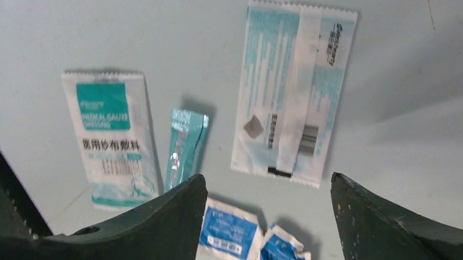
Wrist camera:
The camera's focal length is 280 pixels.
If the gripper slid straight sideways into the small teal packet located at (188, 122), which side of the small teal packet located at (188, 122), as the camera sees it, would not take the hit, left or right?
Left.
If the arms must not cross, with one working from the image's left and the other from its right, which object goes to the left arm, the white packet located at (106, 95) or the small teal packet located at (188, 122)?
The white packet.
